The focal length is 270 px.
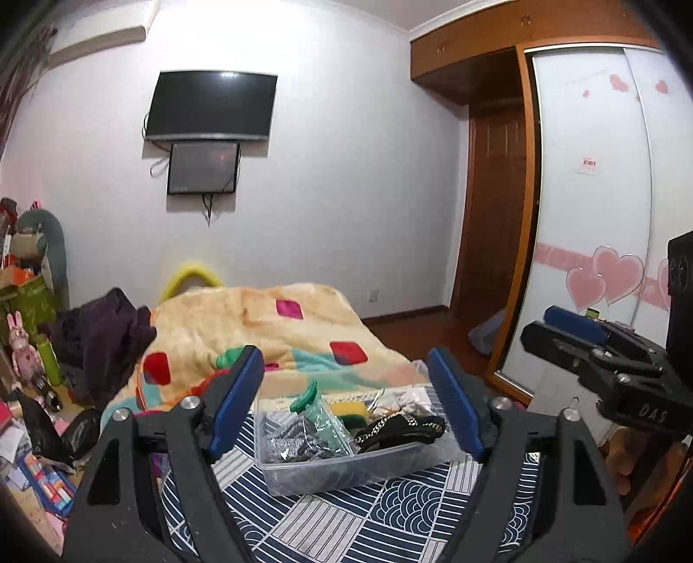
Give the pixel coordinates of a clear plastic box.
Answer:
(329, 472)

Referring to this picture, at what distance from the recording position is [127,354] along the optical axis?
501 mm

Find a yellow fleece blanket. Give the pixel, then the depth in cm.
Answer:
(260, 321), 73.2 cm

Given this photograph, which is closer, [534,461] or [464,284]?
[534,461]

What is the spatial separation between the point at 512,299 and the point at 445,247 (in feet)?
3.768

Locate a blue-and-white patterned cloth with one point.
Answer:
(347, 516)

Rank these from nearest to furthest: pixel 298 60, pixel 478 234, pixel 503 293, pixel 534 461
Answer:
pixel 534 461 → pixel 298 60 → pixel 503 293 → pixel 478 234

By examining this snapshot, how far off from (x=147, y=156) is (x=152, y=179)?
0.457 ft

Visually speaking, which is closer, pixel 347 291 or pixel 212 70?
pixel 212 70

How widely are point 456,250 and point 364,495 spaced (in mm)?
2322

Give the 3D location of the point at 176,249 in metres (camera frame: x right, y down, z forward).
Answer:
(-0.952, -0.170, 1.266)

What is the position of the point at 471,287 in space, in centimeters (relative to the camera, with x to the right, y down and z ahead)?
(108.6, 6.6, 213.9)

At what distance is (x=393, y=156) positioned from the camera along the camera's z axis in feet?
5.784

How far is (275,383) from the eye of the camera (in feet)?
1.389

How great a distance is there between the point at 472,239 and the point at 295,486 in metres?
2.281

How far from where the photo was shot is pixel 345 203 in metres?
1.693

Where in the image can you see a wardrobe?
[598,217]

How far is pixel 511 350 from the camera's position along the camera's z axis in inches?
48.81

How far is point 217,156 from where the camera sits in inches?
46.23

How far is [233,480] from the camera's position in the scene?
0.714ft

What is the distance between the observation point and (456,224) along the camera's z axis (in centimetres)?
222.2

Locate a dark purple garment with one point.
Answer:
(104, 334)
